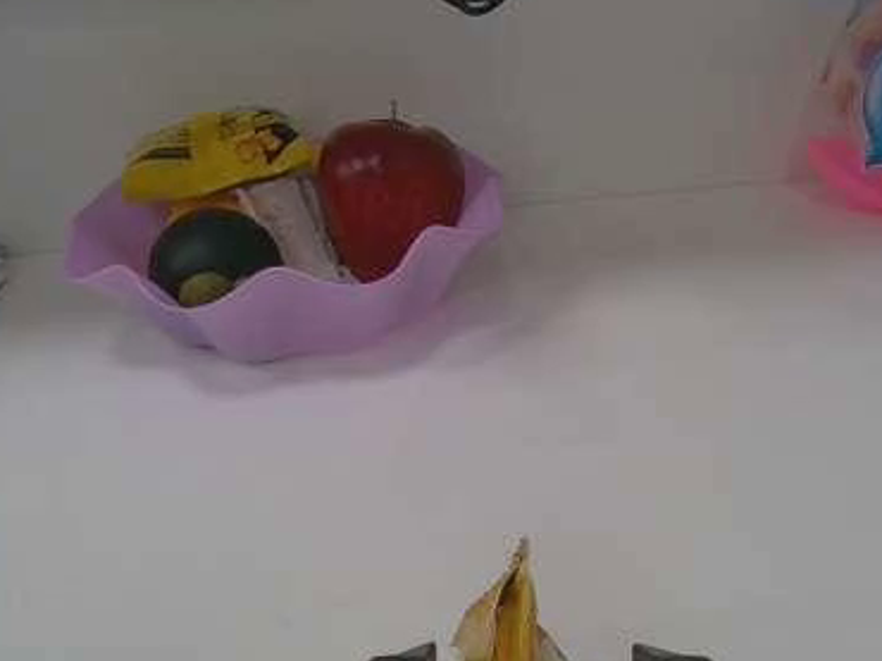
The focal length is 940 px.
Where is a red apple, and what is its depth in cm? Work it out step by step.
Position in the image: (389, 180)
Opposite edges: (322, 212), (464, 174)
Span in pixels = √((464 - 322)² + (212 - 174)²) = 147 px
Actual span ≈ 7.4 cm
Distance from the camera = focal length · actual span / span in pixels = 940 · 7.4 / 147 = 47.3 cm
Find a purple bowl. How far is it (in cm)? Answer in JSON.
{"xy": [294, 297], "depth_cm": 39.5}
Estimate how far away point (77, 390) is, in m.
0.434
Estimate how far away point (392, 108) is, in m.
0.551
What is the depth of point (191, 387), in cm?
42.9
